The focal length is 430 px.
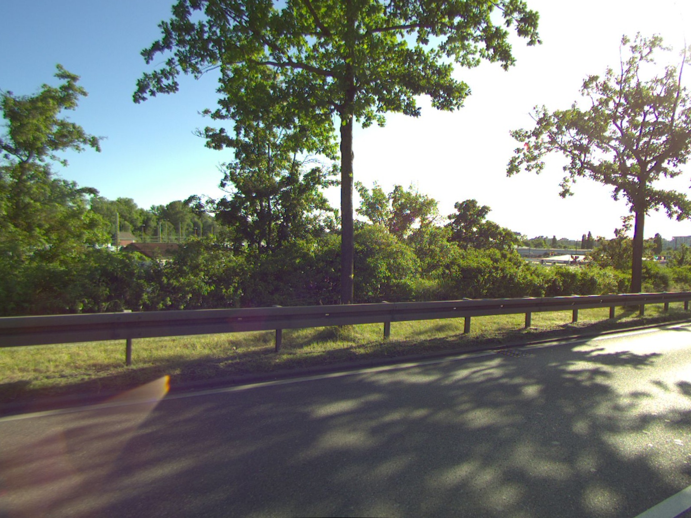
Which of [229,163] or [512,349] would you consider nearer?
[512,349]

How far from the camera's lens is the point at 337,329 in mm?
7409

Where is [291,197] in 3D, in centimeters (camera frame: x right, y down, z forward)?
(-162, -177, 1276)

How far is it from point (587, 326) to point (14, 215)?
1593cm

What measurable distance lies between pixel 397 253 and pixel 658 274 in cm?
2099

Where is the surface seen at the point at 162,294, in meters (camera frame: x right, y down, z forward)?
(-3.95, 0.73, 9.12)

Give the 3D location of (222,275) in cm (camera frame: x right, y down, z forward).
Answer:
(-299, 38, 1030)

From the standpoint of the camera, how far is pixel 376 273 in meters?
11.7

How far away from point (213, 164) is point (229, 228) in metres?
1.94

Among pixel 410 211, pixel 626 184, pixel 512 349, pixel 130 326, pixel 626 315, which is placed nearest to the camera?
pixel 130 326

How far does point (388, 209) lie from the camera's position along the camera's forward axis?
51.1 ft

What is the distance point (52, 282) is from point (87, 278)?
4.97ft

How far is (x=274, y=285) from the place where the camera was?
428 inches

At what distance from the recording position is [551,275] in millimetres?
17077

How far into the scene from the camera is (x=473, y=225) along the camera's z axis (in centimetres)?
2415

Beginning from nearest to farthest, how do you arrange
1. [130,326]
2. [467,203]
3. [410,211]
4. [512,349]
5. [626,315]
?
1. [130,326]
2. [512,349]
3. [626,315]
4. [410,211]
5. [467,203]

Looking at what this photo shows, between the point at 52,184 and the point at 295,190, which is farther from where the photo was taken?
the point at 52,184

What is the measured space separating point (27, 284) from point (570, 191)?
53.8 ft

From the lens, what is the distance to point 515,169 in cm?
1590

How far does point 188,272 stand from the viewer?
31.7 feet

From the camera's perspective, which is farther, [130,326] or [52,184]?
[52,184]

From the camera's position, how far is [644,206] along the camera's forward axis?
42.4 ft

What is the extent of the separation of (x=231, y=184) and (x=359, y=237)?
4338 millimetres
